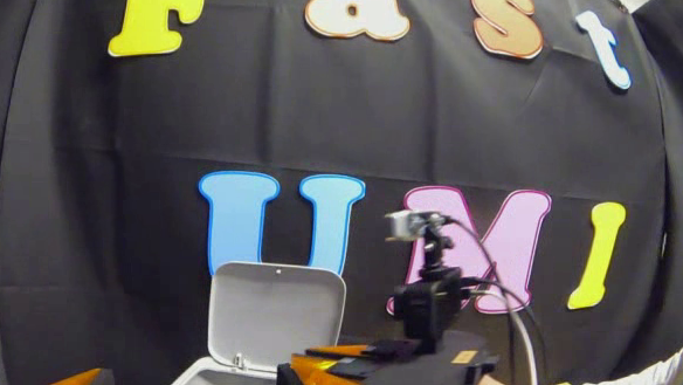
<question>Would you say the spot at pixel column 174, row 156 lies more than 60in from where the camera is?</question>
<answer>No</answer>
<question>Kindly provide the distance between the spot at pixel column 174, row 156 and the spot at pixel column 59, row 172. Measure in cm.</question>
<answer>About 28.1cm.</answer>
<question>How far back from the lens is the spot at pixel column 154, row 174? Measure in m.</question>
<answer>It's roughly 0.694m from the lens.</answer>
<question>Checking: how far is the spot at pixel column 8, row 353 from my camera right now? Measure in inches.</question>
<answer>Roughly 19.9in from the viewpoint.</answer>
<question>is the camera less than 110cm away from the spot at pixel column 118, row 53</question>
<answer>Yes</answer>
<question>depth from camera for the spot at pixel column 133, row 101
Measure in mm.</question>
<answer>Its depth is about 689mm.</answer>
